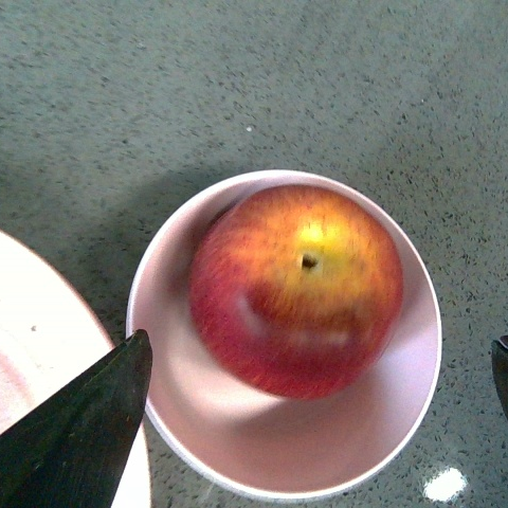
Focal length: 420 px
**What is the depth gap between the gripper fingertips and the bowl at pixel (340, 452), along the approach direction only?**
17 mm

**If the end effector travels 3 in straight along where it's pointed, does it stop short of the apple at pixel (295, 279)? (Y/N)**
N

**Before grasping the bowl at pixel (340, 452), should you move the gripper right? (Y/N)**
Y

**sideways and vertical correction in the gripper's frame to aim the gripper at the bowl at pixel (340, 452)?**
13 mm to the right, 63 mm down

